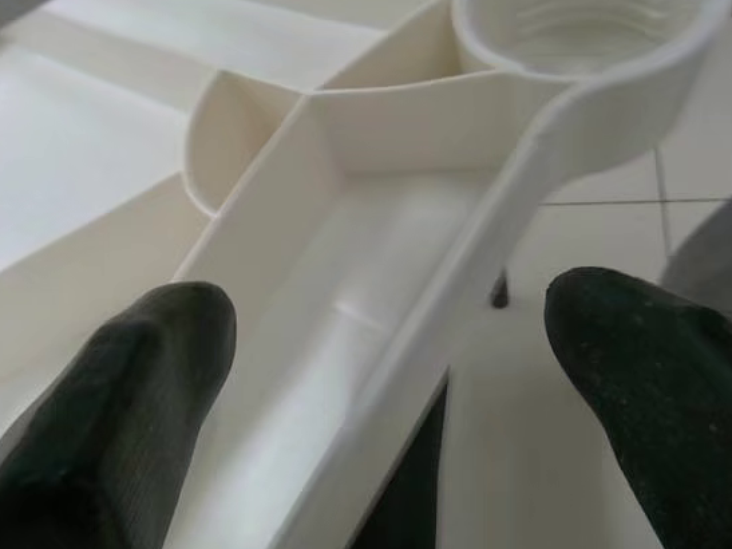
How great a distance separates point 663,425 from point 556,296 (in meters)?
0.036

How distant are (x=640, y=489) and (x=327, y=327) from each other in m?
0.100

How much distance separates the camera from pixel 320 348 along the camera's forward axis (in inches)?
6.37

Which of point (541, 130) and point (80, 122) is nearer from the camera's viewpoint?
point (541, 130)

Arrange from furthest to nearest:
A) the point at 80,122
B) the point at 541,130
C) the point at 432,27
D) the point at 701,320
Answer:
the point at 80,122 > the point at 432,27 > the point at 541,130 > the point at 701,320

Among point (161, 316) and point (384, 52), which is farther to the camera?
point (384, 52)

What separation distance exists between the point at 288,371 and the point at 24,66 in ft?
0.691

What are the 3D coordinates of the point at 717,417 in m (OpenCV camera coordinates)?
(0.040, 0.016, 0.063)

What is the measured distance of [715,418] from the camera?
63mm

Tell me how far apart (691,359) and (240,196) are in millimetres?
120

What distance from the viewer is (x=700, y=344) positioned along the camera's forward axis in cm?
6.8

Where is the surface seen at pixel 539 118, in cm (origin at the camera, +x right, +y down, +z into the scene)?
(3.8, -3.4, 11.8)

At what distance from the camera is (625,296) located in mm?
82

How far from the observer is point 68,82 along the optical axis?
0.241 m

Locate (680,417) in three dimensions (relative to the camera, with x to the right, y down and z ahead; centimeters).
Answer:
(3.9, 1.8, 6.9)

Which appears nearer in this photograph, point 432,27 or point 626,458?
point 626,458

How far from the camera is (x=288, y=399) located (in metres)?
0.157

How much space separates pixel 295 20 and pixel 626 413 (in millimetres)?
184

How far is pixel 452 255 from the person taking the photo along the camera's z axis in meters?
0.114

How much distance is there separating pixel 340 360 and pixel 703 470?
104 millimetres

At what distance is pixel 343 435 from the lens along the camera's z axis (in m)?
0.105

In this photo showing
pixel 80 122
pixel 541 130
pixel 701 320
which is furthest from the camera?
pixel 80 122

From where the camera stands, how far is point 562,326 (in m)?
0.100
